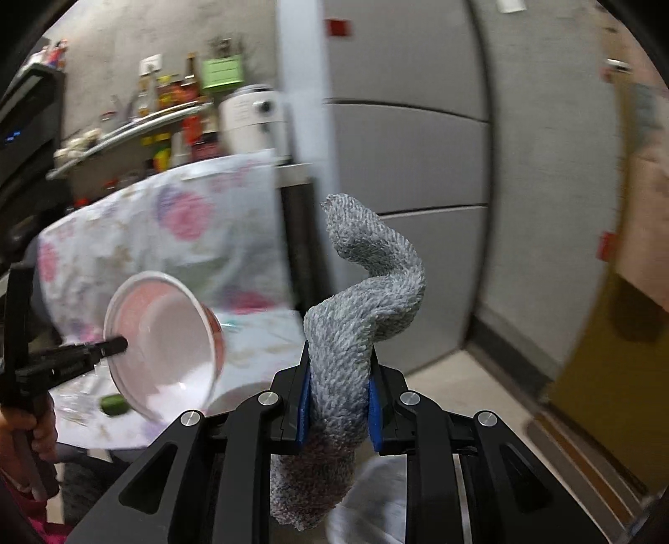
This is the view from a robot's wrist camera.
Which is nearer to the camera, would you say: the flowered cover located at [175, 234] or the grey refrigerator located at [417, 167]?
the flowered cover
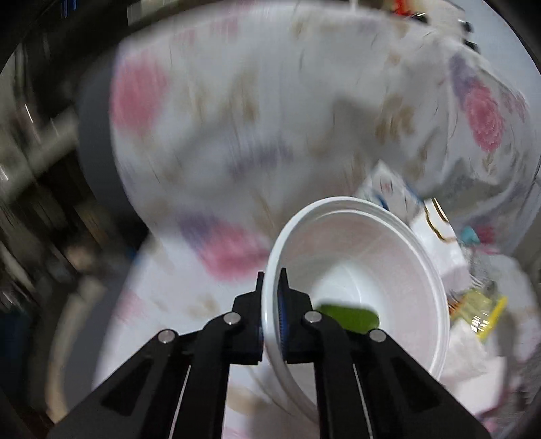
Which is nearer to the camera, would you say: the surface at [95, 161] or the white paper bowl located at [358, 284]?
the white paper bowl located at [358, 284]
